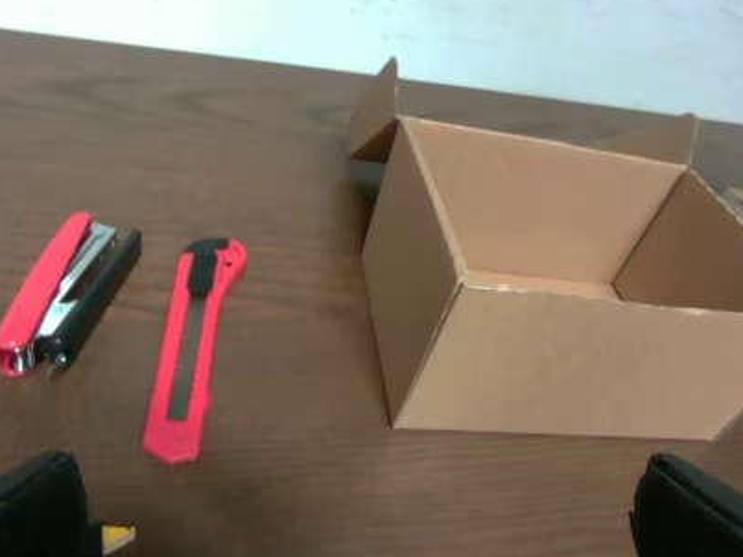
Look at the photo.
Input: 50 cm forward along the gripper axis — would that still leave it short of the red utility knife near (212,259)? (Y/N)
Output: N
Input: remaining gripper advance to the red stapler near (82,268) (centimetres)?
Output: 19.8
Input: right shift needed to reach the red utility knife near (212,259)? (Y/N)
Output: N
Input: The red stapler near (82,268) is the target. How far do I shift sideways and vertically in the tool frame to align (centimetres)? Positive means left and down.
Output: [13.7, 5.5]
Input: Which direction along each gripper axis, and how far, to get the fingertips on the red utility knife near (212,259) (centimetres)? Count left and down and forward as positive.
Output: [8.1, 6.9, 24.0]
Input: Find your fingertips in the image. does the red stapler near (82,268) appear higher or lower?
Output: higher
